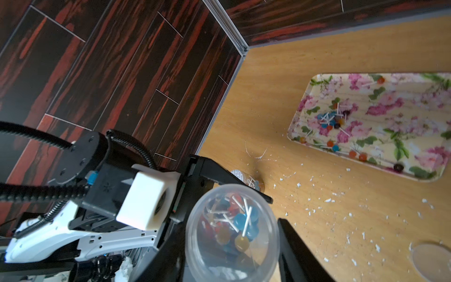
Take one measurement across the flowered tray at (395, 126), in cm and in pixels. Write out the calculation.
Actual size ≈ 22.1 cm
Edge pixels: (369, 73), (369, 165)
Size in pixels = 165 − 73 = 92 px
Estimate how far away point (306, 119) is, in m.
0.469
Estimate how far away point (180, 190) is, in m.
0.175
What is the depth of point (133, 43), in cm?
54.6
